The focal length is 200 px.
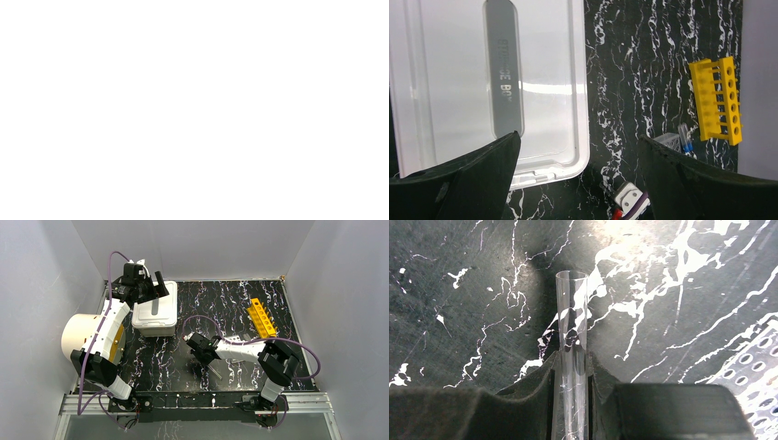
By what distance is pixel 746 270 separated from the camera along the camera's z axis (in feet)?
0.45

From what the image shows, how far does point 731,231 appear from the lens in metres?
0.12

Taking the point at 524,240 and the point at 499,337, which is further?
the point at 499,337

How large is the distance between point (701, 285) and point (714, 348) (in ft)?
0.20

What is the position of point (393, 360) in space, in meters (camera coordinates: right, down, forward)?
(-0.144, 0.022, 0.150)

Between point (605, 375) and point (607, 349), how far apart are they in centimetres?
6.8

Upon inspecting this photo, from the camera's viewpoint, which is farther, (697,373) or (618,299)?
(697,373)

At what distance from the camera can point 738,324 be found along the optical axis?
0.526 feet

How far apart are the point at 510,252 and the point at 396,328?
10.0 centimetres

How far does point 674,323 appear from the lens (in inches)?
6.09

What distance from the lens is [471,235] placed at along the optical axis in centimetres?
11.3

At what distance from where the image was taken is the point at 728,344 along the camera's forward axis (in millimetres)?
169

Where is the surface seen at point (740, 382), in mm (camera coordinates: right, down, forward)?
(151, 49, 190)

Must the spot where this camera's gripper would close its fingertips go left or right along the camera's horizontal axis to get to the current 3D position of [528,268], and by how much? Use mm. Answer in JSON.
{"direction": "left", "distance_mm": 27}

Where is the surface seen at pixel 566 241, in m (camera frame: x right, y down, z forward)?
(-0.010, -0.054, 0.119)

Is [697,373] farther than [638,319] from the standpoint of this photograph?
Yes

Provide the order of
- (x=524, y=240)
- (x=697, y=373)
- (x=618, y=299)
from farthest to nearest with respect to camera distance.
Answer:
(x=697, y=373) → (x=618, y=299) → (x=524, y=240)

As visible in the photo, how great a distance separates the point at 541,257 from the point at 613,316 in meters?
0.06

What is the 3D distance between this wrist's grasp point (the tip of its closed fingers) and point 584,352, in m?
0.01

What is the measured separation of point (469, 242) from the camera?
115 mm

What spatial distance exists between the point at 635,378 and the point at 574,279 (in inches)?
4.20

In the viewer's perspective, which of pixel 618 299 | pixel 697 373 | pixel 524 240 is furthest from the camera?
pixel 697 373

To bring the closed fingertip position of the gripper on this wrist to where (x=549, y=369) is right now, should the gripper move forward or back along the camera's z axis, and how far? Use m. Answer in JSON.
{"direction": "back", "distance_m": 0.047}

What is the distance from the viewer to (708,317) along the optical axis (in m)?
0.15

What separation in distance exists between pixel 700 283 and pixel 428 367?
21.6cm

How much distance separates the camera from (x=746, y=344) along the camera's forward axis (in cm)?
17.0

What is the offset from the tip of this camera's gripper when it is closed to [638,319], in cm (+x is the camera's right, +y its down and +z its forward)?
(4.9, -2.7, 0.1)
